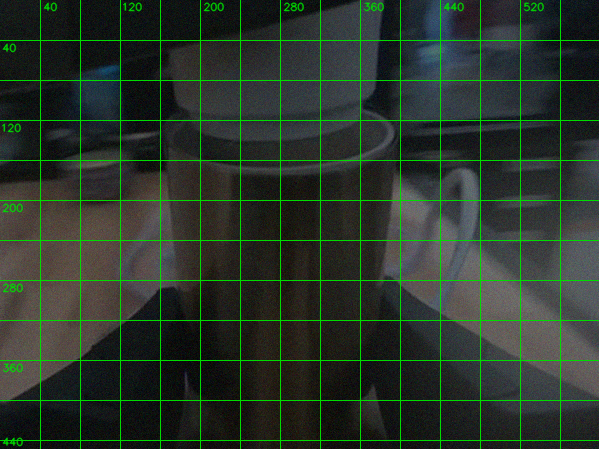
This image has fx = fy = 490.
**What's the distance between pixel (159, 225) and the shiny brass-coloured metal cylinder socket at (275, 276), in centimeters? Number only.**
31.2

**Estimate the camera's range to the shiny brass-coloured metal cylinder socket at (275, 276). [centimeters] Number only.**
7.3

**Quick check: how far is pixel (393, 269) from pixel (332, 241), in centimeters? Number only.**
24.2

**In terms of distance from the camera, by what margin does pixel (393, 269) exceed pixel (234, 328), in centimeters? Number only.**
23.1

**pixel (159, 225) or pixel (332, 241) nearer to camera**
pixel (332, 241)

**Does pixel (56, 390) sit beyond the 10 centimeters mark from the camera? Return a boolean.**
False

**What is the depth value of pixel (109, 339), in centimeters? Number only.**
7.3

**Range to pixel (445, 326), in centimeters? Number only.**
8.4

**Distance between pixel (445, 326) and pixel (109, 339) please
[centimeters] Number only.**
5.4

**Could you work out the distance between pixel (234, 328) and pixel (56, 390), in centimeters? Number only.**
2.9

